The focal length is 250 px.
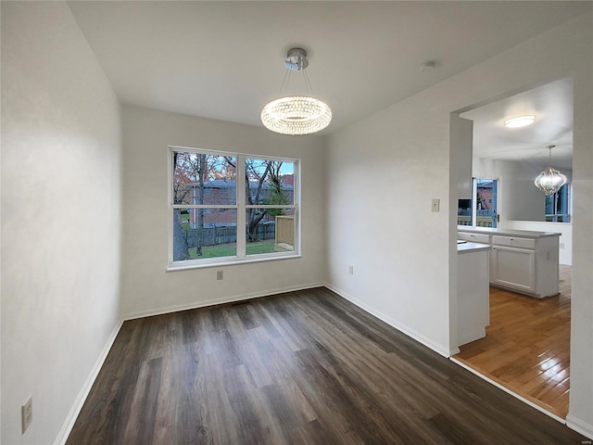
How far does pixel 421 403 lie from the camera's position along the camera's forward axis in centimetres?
168

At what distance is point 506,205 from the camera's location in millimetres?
6258

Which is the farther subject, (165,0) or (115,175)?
(115,175)

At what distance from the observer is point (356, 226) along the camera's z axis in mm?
3424

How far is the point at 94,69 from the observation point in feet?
6.33

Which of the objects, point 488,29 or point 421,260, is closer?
point 488,29

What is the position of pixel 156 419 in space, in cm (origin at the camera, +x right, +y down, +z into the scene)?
(-87, 123, 155)

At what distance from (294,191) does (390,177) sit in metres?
1.60

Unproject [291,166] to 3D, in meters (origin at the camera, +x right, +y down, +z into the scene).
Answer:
(-0.08, -0.89, 3.97)

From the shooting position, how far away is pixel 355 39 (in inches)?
67.4

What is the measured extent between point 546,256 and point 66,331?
5379mm

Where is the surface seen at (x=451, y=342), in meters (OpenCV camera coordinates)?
(1.38, 1.07, 2.23)

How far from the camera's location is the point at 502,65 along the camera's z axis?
1838mm

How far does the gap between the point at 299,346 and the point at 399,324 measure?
1.16 metres

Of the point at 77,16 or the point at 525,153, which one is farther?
the point at 525,153

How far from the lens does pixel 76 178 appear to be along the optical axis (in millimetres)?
1618

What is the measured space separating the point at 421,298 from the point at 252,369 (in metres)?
1.73

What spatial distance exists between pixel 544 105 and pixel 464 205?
3213 mm

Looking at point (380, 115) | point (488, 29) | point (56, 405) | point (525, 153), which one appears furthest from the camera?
point (525, 153)

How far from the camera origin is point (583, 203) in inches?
57.5

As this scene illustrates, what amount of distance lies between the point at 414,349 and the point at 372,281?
3.13 ft

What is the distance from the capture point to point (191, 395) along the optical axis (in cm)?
176

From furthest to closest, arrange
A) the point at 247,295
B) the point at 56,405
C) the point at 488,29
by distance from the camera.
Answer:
the point at 247,295 → the point at 488,29 → the point at 56,405
